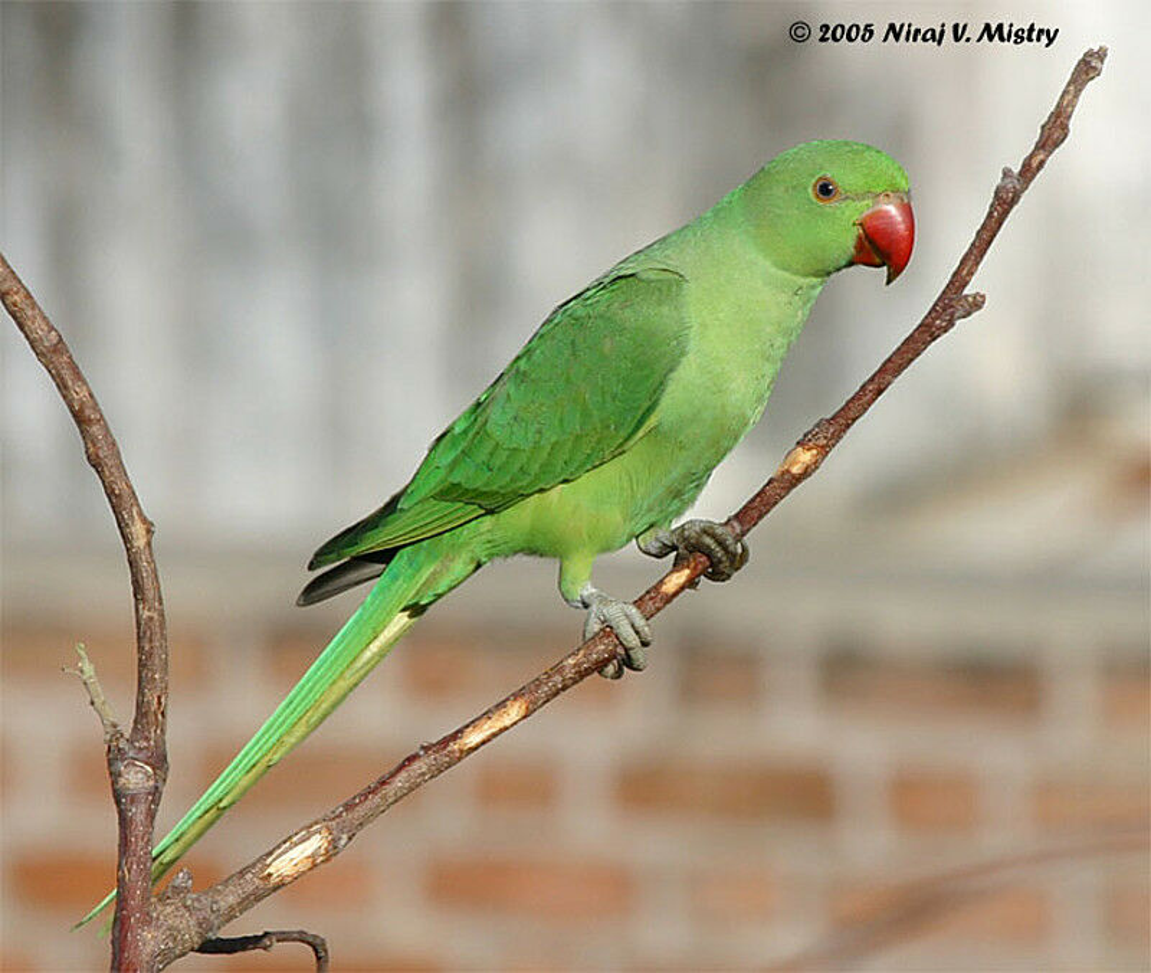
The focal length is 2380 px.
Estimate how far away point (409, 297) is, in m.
2.31
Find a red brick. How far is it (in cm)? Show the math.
Position in the image: (933, 688)
Edge pixels: (823, 682), (1039, 694)
Size in pixels = √((1039 − 823)² + (694 − 682)²) = 216 px
Physical size ≈ 20.0 cm
Depth = focal length × physical size / size in pixels = 2380 × 20.0 / 216 = 220.4 cm
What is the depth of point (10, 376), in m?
2.33
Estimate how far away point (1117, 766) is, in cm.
217.2
